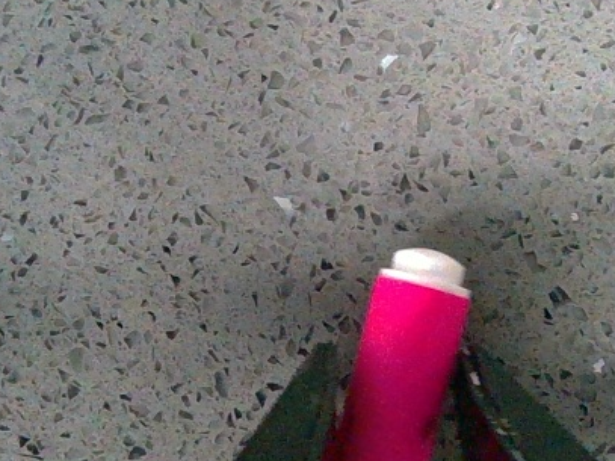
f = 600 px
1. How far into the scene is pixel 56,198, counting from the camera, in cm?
12.3 centimetres
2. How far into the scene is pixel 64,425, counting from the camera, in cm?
11.7 centimetres
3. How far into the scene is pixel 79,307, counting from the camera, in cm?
11.9 centimetres
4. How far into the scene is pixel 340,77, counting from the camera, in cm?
11.5 centimetres
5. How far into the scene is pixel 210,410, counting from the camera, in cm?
11.1 centimetres
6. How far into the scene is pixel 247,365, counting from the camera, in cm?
11.1 centimetres
